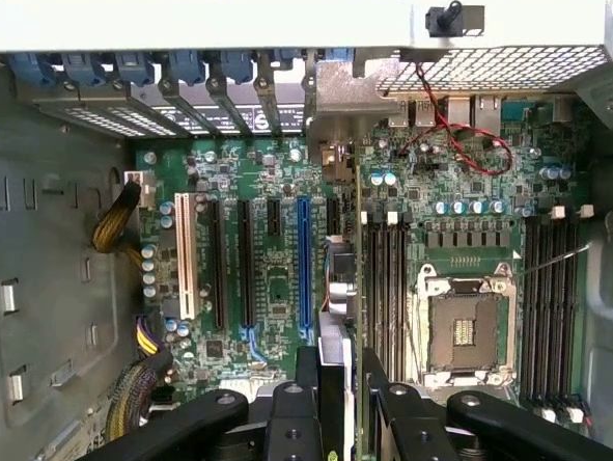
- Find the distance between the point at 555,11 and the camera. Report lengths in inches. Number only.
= 5.3
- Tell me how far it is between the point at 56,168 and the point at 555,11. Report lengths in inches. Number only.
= 8.6
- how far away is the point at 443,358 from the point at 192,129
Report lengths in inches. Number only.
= 9.2
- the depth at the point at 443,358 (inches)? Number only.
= 11.5
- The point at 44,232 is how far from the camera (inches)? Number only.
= 7.4
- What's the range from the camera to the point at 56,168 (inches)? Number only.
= 7.9
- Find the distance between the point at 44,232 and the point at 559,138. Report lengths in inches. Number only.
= 12.7
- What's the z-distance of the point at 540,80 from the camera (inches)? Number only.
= 9.0
